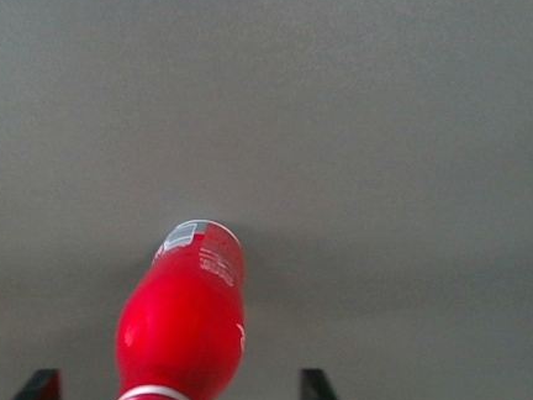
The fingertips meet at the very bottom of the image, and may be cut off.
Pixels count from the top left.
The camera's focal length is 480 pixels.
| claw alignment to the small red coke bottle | right: 2 mm, up: 18 mm |
